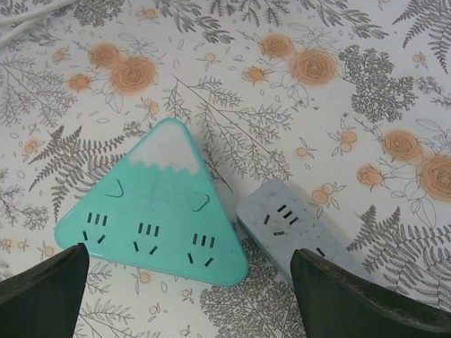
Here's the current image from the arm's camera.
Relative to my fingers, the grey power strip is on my right.
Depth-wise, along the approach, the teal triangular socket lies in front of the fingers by eight centimetres.
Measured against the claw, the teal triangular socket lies left.
